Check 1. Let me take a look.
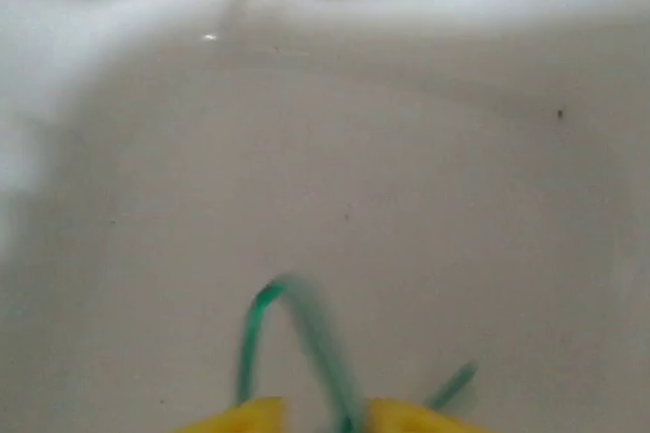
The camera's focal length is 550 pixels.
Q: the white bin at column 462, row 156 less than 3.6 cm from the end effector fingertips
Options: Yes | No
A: No
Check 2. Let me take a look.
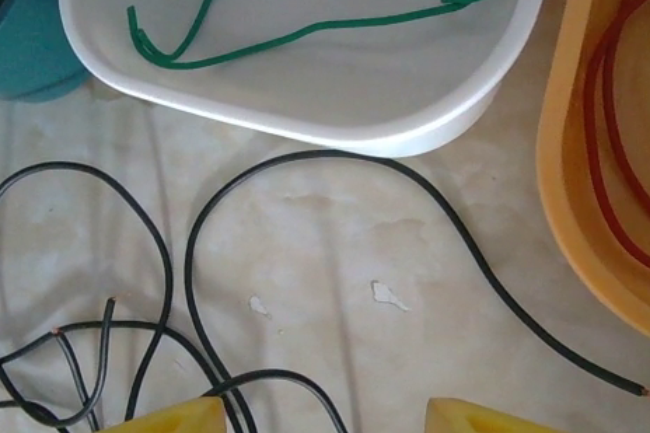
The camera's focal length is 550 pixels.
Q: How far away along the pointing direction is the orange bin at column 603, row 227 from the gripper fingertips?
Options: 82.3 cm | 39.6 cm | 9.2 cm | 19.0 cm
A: 9.2 cm
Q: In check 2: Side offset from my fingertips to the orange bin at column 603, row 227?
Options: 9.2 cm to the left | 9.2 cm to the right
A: 9.2 cm to the right
